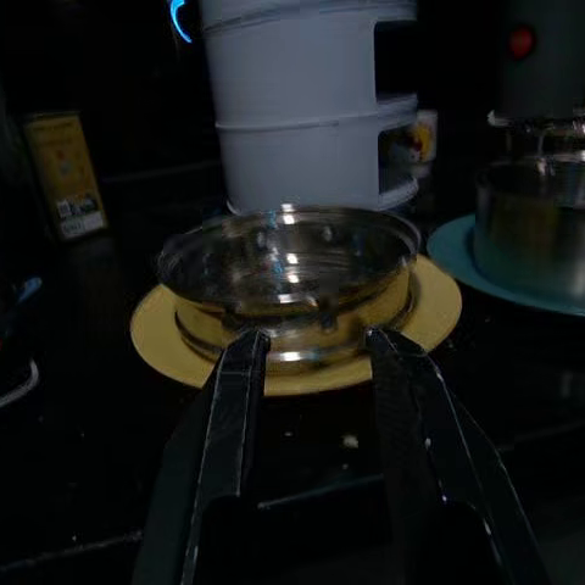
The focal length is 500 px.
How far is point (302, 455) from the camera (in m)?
0.227
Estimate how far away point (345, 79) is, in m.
0.474
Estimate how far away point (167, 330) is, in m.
0.317
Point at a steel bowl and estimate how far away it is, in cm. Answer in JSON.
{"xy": [306, 274], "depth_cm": 36.6}
